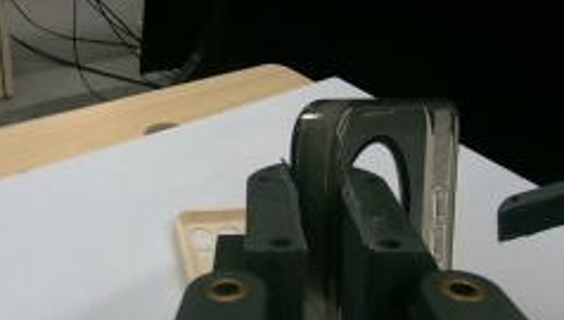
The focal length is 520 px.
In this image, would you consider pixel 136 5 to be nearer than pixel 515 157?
No

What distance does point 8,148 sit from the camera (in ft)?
1.421

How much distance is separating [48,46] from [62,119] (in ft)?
5.446

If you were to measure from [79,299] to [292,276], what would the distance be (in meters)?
0.261

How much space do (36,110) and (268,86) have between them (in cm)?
125.4

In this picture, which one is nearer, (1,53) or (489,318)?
(489,318)

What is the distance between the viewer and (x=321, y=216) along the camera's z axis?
102 mm

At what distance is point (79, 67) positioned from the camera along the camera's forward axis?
187.1 centimetres

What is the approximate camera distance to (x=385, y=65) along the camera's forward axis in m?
1.258

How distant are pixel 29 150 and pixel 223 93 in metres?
0.233

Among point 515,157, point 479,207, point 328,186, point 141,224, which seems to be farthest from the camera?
point 515,157

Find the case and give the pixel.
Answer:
(382,143)

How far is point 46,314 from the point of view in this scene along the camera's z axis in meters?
0.287

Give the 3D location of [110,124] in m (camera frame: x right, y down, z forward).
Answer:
(-0.167, -0.034, 0.498)

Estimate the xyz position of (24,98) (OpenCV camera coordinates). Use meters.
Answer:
(-0.840, -0.201, 1.662)

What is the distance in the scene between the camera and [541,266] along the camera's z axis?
1.370 feet

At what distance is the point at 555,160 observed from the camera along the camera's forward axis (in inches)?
41.98

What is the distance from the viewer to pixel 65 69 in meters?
1.867
